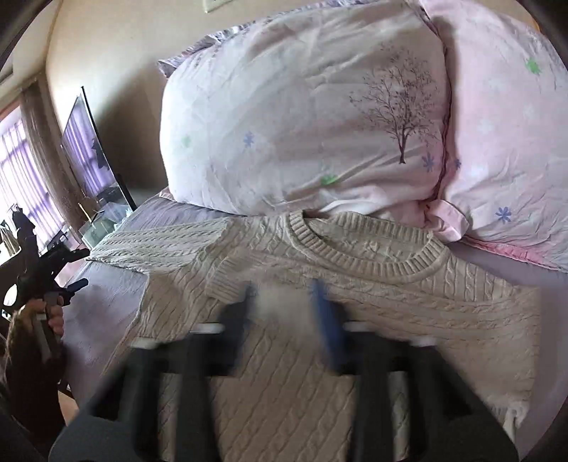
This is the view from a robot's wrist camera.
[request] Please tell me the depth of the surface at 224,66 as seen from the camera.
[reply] About 23.8 centimeters.
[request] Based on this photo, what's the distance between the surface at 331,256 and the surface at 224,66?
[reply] My estimate is 29.7 centimeters.
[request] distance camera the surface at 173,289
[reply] It's 27.2 centimeters away.
